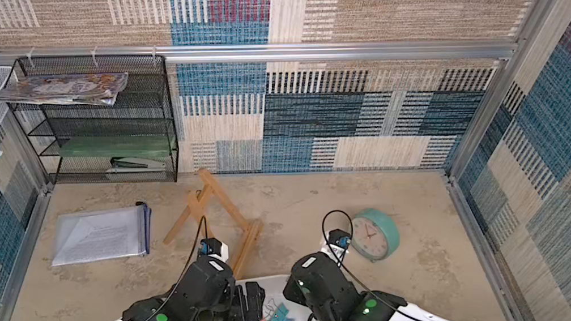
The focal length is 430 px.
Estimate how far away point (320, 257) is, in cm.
64.5
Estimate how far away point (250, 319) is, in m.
0.72
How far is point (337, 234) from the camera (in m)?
0.74
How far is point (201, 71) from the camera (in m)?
1.01
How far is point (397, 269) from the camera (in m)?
1.03
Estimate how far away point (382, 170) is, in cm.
126.0
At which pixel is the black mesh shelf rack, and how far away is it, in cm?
(75, 141), 111.6 cm
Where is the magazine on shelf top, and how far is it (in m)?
(102, 89), 0.884 m
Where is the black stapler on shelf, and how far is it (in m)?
(120, 162), 1.129 m
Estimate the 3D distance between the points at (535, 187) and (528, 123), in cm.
14.6
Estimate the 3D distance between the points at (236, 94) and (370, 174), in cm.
46.3
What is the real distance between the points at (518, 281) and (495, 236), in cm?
13.2
